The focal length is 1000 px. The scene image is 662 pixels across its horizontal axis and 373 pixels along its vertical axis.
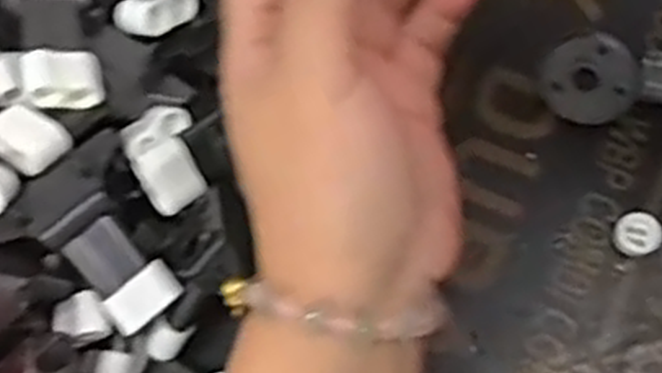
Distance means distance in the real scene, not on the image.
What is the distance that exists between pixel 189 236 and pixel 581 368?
166 mm

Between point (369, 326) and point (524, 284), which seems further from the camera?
point (524, 284)

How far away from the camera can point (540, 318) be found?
0.406 metres

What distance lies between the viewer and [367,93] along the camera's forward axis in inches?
11.80

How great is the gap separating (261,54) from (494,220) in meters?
0.146

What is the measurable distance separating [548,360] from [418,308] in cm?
11.2

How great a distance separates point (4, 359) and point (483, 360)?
18.3 centimetres

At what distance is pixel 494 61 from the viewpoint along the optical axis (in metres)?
0.436

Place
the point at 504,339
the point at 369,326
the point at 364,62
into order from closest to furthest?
the point at 369,326, the point at 364,62, the point at 504,339

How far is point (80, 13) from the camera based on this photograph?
37.2 centimetres

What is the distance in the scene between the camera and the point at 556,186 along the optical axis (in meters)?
0.421

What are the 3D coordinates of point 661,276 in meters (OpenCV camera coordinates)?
(0.137, 0.037, 0.407)

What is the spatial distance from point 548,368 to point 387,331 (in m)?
0.122

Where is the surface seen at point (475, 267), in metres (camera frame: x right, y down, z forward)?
(0.060, 0.034, 0.410)

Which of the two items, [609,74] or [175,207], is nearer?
[175,207]

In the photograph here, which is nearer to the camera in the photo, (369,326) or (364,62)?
(369,326)

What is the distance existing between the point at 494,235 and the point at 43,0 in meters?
0.199

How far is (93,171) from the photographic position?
1.167ft

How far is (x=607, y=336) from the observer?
15.85 inches

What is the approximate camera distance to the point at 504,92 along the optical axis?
43.3cm

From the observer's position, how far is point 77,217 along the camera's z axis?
1.167 ft

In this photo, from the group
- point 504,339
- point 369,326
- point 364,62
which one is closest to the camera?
point 369,326

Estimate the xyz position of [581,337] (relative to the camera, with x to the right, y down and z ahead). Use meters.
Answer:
(0.102, 0.062, 0.403)
